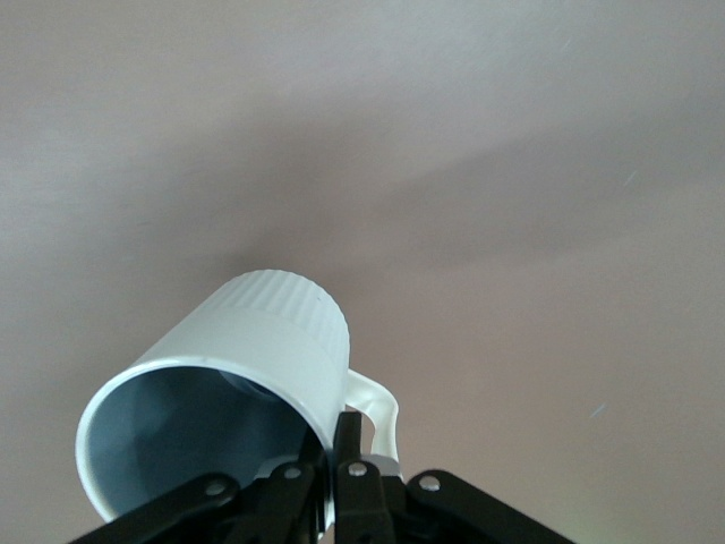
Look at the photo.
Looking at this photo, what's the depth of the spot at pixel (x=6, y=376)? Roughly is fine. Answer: roughly 0.40 m
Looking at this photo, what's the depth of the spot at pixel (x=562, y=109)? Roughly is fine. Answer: roughly 0.31 m
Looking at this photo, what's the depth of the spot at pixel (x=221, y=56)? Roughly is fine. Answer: roughly 0.30 m
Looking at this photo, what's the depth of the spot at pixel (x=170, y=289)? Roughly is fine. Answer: roughly 0.37 m
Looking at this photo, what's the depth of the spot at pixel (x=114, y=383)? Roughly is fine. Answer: roughly 0.13 m
